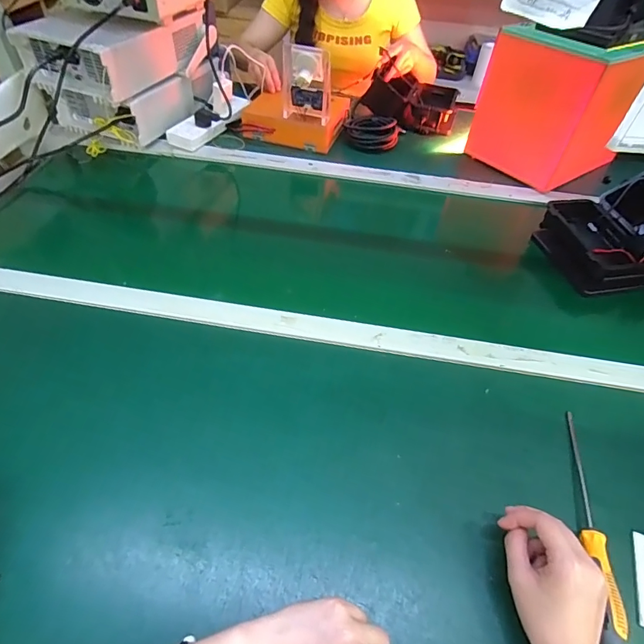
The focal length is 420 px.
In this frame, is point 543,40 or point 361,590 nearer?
point 361,590

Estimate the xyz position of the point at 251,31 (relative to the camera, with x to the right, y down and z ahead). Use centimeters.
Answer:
(-19.3, -79.9, 115.1)

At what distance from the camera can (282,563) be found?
405mm

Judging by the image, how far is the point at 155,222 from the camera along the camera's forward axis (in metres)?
0.941

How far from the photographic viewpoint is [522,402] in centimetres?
53.7

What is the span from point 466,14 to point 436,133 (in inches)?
61.50

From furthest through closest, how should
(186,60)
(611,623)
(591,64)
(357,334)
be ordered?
(186,60), (591,64), (357,334), (611,623)

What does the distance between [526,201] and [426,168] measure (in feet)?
0.778

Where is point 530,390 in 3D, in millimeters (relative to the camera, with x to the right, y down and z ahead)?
(272, 89, 545)

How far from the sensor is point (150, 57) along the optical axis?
0.816m

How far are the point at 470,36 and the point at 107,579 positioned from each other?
8.596ft

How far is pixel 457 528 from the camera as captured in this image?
1.426 ft

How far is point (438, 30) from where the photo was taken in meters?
2.124

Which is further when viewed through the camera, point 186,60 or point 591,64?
point 186,60

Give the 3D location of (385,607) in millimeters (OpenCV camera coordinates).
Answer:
(59, 264, 386)

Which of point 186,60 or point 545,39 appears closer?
point 545,39

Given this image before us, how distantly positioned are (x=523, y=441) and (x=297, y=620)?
0.327 meters

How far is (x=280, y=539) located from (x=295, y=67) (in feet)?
2.701

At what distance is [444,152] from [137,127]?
26.37 inches

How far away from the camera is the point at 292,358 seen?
0.554 metres

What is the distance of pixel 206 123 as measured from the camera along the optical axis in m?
0.893

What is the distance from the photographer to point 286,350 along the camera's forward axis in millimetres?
560

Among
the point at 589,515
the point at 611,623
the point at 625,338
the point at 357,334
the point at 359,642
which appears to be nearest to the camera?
the point at 359,642
